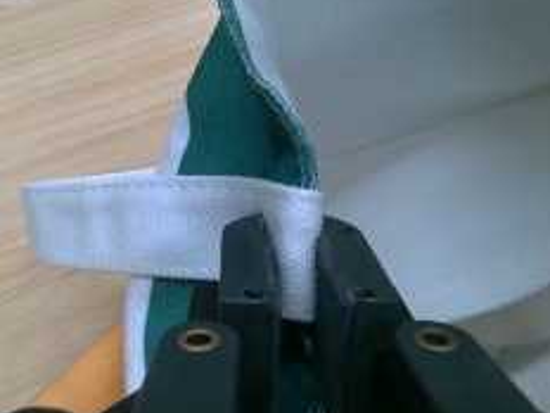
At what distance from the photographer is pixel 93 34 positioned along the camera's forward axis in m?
0.274

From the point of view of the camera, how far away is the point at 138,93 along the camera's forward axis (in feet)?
0.821

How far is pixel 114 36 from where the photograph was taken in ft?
0.899

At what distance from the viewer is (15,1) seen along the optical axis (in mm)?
289

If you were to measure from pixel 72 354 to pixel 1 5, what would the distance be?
0.715 feet

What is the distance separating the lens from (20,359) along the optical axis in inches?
6.89

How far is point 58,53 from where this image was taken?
26.6 cm

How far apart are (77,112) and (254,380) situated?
0.669 feet

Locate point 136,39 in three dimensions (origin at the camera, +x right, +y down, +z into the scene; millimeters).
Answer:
(-74, -89, 273)

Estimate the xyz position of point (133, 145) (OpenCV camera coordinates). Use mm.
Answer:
(-64, -27, 231)

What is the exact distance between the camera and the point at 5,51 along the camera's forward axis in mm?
266

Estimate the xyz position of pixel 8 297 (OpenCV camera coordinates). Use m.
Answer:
(-0.102, 0.035, 0.188)

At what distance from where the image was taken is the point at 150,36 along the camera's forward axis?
27.5 cm

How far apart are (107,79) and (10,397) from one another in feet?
0.514

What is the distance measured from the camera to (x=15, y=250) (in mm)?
199
